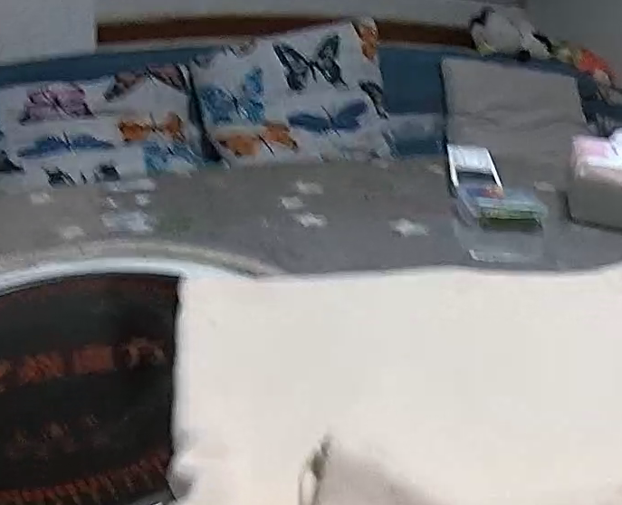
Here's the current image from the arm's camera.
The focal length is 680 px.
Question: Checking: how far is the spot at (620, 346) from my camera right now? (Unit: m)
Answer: ~0.315 metres

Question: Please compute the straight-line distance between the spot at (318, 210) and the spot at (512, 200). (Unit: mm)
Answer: ~153 millimetres

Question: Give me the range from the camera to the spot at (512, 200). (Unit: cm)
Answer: ~51.9 centimetres

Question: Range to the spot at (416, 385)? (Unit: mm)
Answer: ~277 millimetres

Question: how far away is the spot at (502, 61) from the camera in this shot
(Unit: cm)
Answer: ~242.2 centimetres

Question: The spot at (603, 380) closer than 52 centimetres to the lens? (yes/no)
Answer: yes

